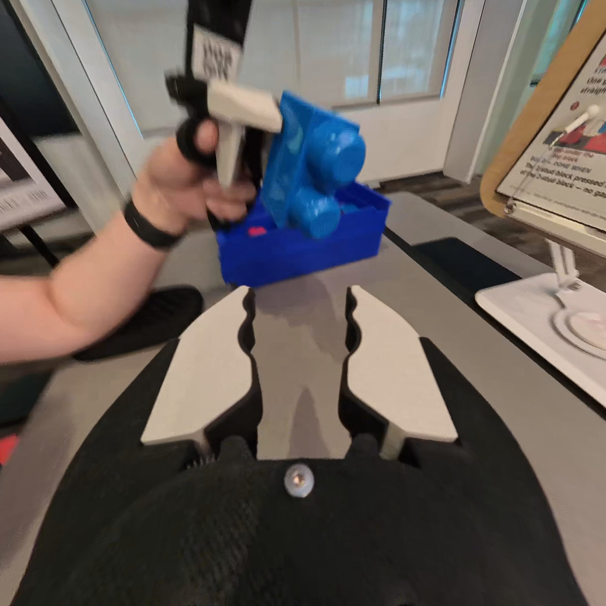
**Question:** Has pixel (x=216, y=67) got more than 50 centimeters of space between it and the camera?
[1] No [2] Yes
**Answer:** [1]

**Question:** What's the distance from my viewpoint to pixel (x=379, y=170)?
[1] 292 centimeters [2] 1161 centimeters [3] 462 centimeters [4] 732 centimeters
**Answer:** [1]

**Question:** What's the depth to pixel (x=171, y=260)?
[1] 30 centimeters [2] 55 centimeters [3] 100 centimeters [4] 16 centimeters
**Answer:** [2]

